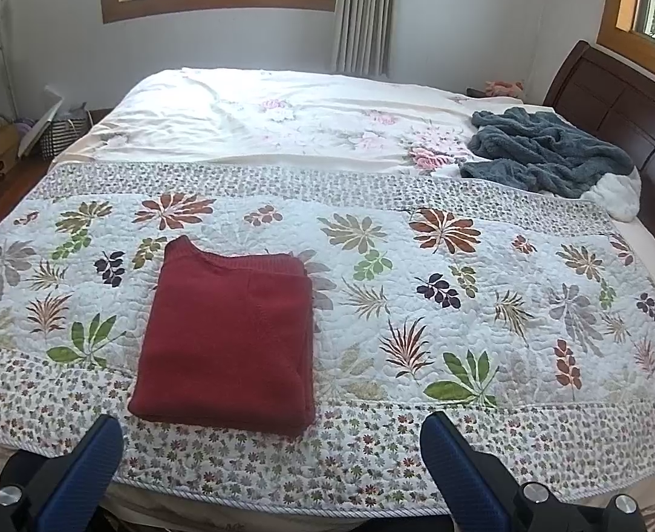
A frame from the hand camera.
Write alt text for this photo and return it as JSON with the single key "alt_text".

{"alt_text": "A folded knit garment lying on a patterned quilt, with a crumpled blanket near the headboard and two gripper arms in the foreground."}

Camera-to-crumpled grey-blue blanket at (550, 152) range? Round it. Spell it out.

one hundred six centimetres

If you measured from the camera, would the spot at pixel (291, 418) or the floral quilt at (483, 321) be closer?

the spot at pixel (291, 418)

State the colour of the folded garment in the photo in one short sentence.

The folded garment is dark red.

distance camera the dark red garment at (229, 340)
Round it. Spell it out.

forty-seven centimetres

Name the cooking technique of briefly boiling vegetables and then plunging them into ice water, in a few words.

Blanching and shocking

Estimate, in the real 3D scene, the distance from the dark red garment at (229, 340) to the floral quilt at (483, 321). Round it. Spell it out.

forty-two centimetres

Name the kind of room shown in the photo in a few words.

A bedroom

